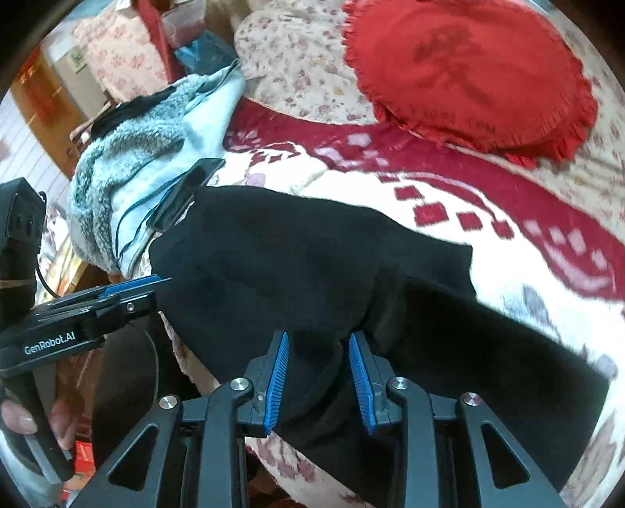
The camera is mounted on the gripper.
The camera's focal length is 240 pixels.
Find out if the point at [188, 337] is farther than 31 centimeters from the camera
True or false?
false

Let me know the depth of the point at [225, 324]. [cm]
15.4

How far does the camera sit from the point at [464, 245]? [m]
0.125

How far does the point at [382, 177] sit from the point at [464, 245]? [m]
0.115

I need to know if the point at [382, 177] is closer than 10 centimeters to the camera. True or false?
false

